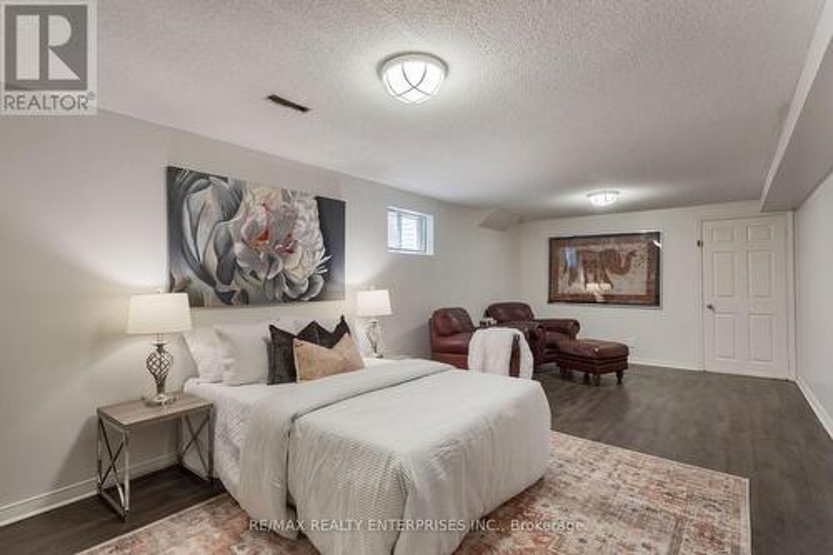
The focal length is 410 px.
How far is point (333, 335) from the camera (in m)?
3.179
